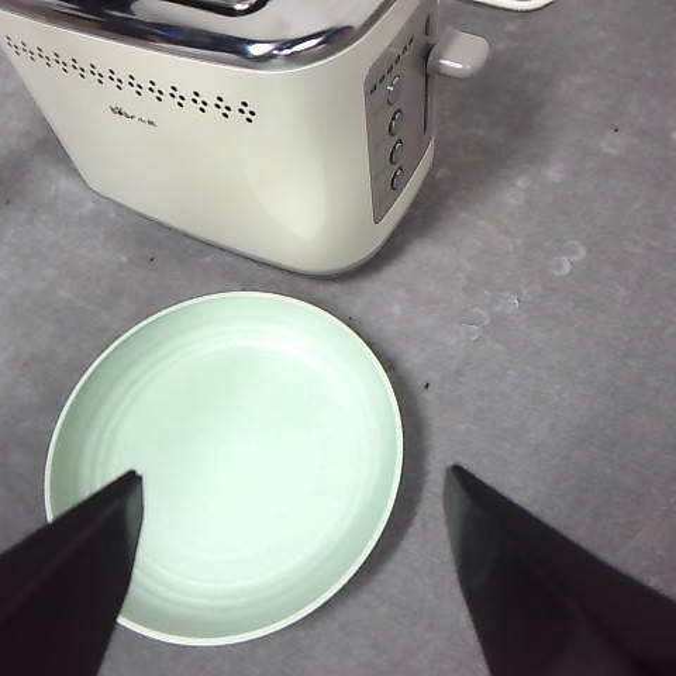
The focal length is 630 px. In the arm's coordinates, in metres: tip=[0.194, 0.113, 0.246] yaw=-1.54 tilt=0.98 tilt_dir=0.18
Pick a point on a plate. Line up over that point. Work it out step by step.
Plate: pixel (113, 409)
Where the gripper would land: (386, 659)
Offset right in the image ≈ -0.150 m
Offset up in the image ≈ 0.133 m
Image right, in the arm's axes = (cos(yaw), sin(yaw)) = (cos(-1.54), sin(-1.54)) = (0.031, -1.000)
Image up, in the arm's axes = (-sin(yaw), cos(yaw)) = (1.000, 0.031)
Move = offset right * image right + offset up * image up = -0.150 * (0.031, -1.000) + 0.133 * (1.000, 0.031) = (0.128, 0.154) m
New position = tip + move = (0.194, 0.113) + (0.128, 0.154) = (0.322, 0.267) m
Length of the move = sqrt(0.128^2 + 0.154^2) = 0.200 m
Lined up already (within 0.02 m)? 0.200 >= 0.02, so no
